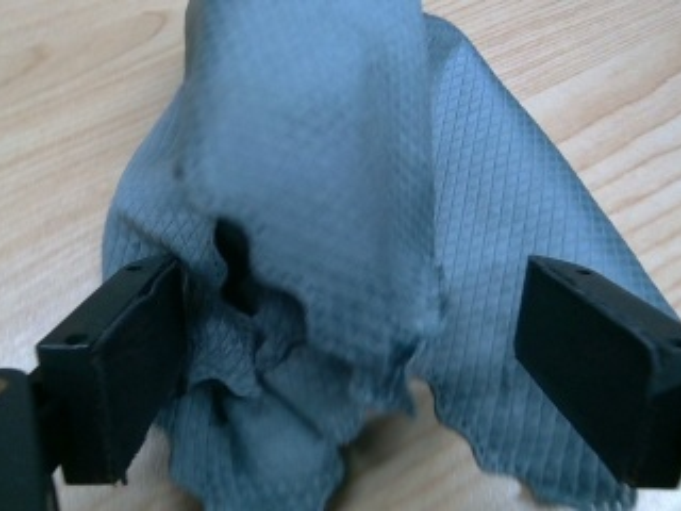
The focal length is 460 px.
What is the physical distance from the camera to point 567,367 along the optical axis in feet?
0.267

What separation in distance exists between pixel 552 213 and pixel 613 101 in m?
0.084

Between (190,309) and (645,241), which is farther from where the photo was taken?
(645,241)

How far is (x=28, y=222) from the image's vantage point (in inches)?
4.64

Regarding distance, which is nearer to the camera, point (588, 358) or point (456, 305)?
point (588, 358)

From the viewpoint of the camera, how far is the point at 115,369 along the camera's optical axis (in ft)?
0.207

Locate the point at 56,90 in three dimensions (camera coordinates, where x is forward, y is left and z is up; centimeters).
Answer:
(13.9, 9.0, 5.2)

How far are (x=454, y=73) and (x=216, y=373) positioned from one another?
0.094m

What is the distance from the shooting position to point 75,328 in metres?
0.062

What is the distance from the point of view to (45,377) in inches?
2.32

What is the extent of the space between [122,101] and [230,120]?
0.098 m

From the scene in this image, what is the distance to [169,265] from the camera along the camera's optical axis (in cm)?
8.2

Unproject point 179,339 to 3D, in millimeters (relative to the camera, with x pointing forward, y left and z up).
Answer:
(83, 30, -16)

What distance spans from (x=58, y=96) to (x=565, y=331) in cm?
15.2

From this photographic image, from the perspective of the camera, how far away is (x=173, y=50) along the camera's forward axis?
0.500ft

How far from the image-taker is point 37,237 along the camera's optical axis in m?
0.116

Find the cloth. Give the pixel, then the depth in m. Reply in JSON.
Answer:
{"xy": [356, 213], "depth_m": 0.067}
